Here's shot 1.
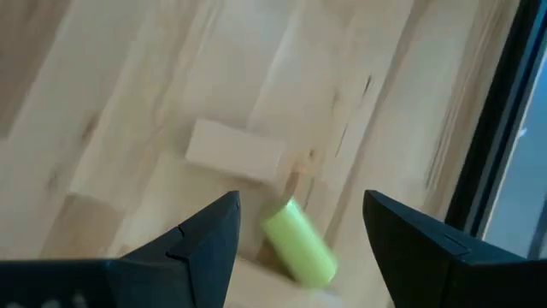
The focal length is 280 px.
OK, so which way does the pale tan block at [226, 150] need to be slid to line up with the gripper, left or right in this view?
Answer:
right
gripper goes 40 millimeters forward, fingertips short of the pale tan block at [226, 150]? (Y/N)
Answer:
Y
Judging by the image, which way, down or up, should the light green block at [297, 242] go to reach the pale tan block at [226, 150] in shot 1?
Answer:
up
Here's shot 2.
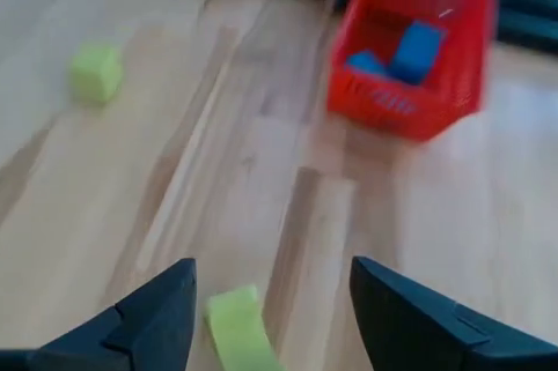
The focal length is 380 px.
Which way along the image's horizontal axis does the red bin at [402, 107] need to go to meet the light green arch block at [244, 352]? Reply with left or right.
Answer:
left
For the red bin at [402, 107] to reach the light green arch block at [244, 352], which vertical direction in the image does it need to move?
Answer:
down
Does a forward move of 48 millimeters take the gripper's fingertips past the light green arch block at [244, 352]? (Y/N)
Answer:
N
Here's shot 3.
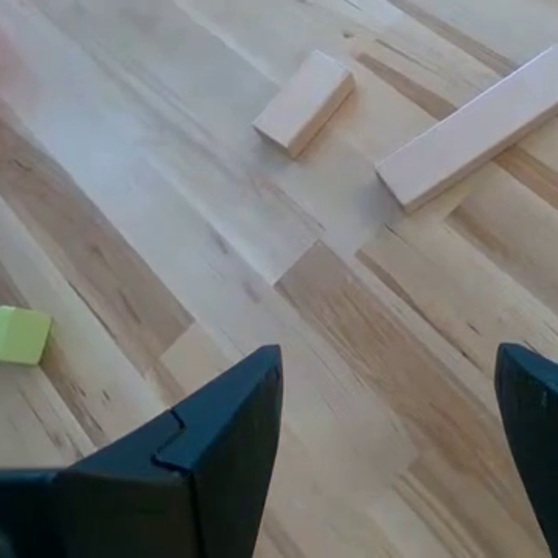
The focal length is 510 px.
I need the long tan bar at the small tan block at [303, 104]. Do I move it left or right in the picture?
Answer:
left
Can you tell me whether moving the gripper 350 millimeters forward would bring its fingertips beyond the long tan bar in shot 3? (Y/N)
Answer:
Y
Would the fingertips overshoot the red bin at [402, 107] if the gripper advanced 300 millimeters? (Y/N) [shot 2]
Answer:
Y
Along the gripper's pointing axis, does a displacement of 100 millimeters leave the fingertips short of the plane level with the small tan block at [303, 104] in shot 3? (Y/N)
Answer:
Y
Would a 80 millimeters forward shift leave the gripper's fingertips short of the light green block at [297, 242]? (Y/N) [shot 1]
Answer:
N
